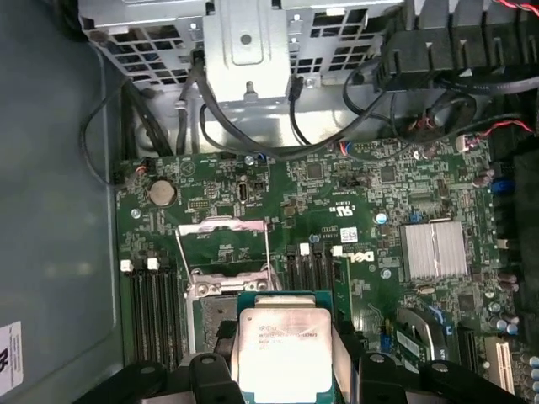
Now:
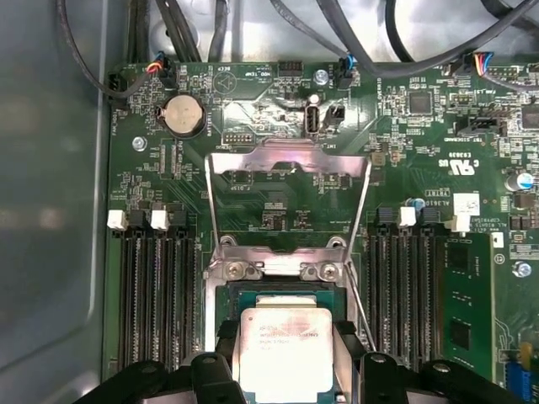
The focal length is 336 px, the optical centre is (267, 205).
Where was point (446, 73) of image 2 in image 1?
[330, 150]
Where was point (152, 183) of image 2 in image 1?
[146, 238]
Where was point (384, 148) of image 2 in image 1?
[293, 203]
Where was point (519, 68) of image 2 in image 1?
[377, 143]
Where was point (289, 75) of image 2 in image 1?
[228, 160]
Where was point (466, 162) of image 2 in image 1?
[347, 207]
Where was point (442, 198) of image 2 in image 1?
[333, 232]
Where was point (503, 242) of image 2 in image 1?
[373, 257]
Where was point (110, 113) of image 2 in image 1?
[115, 194]
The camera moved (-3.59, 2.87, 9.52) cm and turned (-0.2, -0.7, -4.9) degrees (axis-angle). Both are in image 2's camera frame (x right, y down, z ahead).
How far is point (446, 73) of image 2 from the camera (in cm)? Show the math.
Match in image 1: (330, 150)
Lens distortion: small
Without the rotation = (330, 150) rotated by (0.2, 0.7, 4.9) degrees = (339, 154)
Shift in x = 339 - 446 = -107 px
Pixels from centre = 339 - 267 = 72 px
Depth = (focal length * move right - pixels from centre * move ahead) / shift = (336 * (-3.59) - 72 * 9.52) / (-107) = (-1206.24 - 685.44) / (-107) = -1891.68 / (-107) = 17.7 cm
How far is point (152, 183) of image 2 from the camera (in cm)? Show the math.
Match in image 1: (146, 238)
Lens distortion: small
Without the rotation = (146, 238) rotated by (0.2, 0.7, 4.9) degrees = (148, 226)
Shift in y = 226 - 183 = 43 px
Pixels from centre = 226 - 205 = 21 px
Depth = (focal length * move down - pixels from centre * move ahead) / shift = (336 * 2.87 - 21 * 9.52) / 43 = (964.32 - 199.92) / 43 = 764.4 / 43 = 17.8 cm
